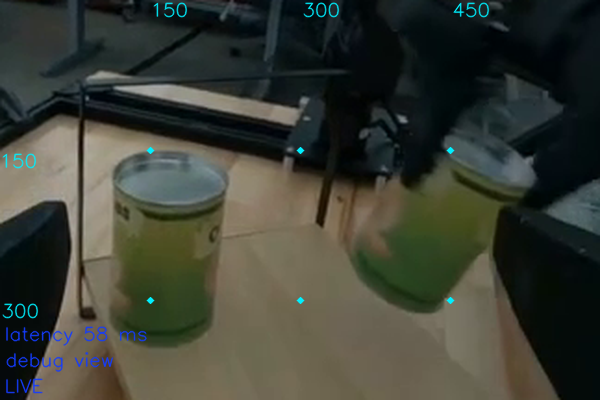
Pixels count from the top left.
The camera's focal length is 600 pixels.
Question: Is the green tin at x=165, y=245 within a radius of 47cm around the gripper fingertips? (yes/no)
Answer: Yes.

